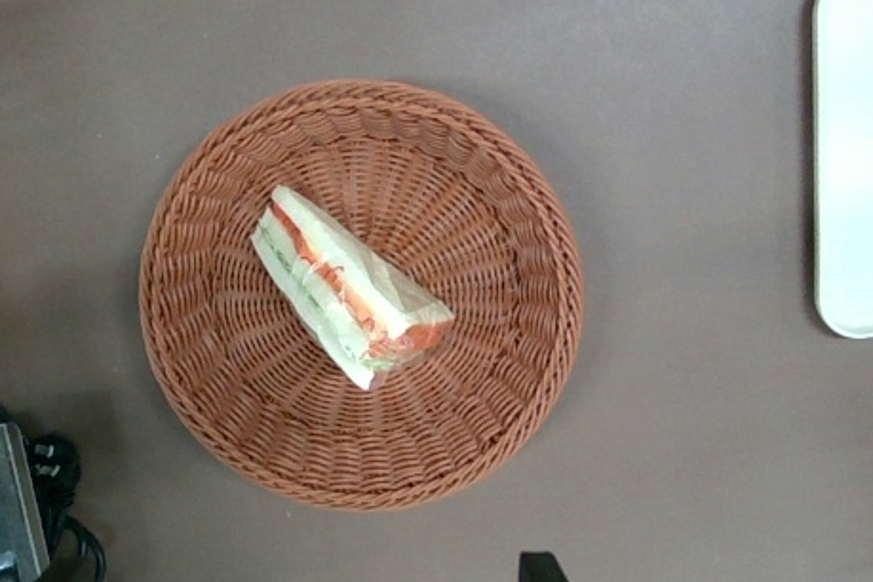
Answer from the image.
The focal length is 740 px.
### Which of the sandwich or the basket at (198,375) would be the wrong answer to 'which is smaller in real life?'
the basket

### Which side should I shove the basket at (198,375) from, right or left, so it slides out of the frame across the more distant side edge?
left

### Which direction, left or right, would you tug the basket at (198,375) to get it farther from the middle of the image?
left

